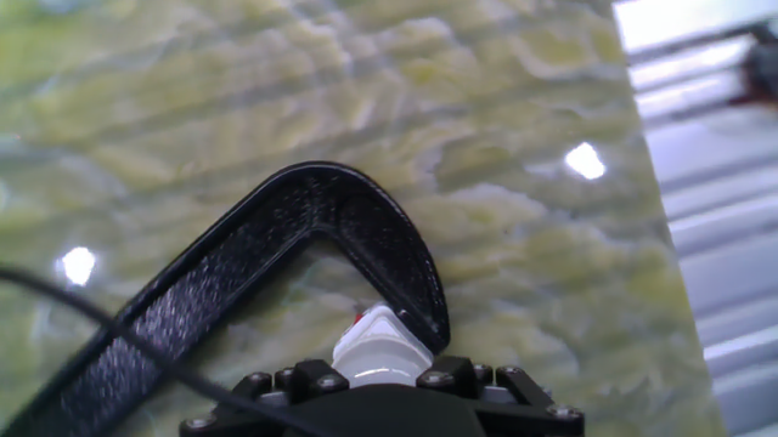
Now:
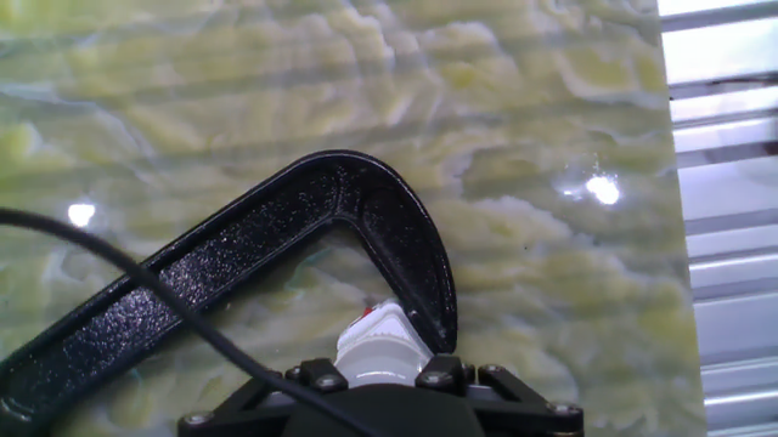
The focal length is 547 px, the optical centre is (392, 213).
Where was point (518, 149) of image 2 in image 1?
[486, 137]
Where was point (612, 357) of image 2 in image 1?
[607, 328]
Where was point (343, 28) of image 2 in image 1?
[299, 40]
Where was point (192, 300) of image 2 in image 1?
[182, 334]
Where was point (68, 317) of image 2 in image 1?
[62, 366]
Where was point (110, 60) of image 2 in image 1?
[68, 104]
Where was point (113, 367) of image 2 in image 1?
[115, 413]
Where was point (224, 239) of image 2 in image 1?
[205, 268]
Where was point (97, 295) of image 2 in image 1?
[86, 345]
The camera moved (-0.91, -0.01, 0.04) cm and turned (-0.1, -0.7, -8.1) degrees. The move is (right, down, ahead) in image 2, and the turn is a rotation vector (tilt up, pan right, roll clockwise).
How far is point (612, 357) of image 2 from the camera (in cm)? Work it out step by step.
Match in image 1: (607, 328)
Lens distortion: small
With the camera's turn undone = (607, 328) rotated by (0.1, 0.7, 8.1) degrees = (596, 357)
Disparity in x = 596 - 612 = -16 px
Pixels from centre = 596 - 392 = 204 px
Depth = (focal length * move right - pixels from centre * move ahead) / disparity = (547 * (-0.91) - 204 * 0.04) / (-16) = (-497.77 - 8.16) / (-16) = -505.93 / (-16) = 31.6 cm
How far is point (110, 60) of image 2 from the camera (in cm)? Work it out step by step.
Match in image 1: (68, 104)
Lens distortion: small
With the camera's turn undone = (68, 104) rotated by (0.1, 0.7, 8.1) degrees = (95, 60)
Disparity in x = 95 - 110 = -15 px
Pixels from centre = 95 - 392 = -297 px
Depth = (focal length * move right - pixels from centre * move ahead) / disparity = (547 * (-0.91) - (-297) * 0.04) / (-15) = (-497.77 - (-11.88)) / (-15) = -485.89 / (-15) = 32.4 cm
